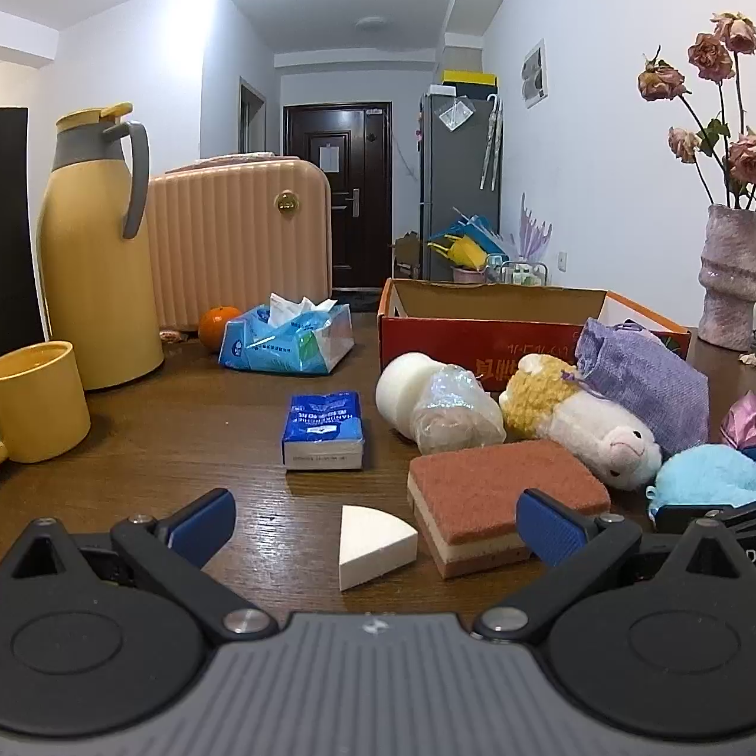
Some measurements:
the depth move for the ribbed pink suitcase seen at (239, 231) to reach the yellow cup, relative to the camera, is closer
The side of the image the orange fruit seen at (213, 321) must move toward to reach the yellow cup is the left.
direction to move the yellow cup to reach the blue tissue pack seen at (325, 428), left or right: right
